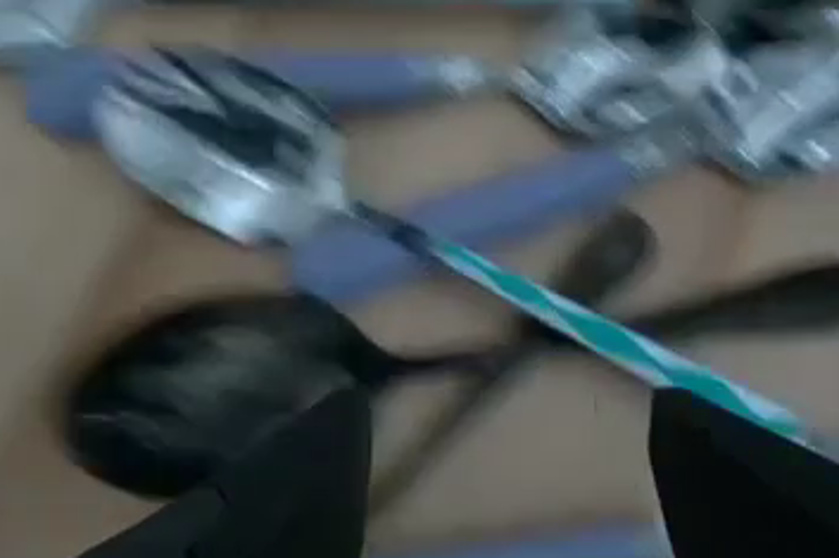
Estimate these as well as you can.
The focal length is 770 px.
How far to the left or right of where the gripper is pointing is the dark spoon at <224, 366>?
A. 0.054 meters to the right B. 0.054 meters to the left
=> B
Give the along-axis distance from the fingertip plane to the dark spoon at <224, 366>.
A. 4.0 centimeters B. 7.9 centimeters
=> A
